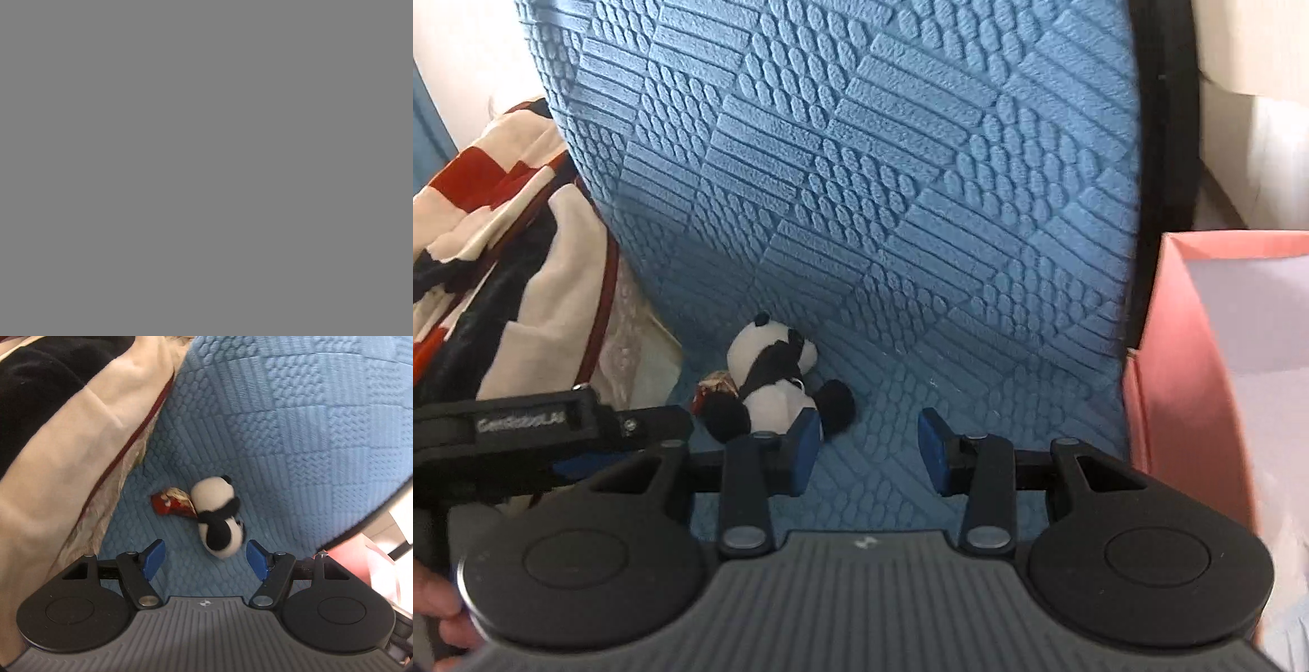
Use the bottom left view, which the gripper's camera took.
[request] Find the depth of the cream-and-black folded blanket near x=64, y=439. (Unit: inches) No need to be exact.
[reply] 3
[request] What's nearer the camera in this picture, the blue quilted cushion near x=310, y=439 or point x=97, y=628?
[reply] point x=97, y=628
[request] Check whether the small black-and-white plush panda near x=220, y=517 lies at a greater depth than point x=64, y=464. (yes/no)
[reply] yes
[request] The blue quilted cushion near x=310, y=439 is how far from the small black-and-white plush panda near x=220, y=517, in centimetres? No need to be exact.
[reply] 15
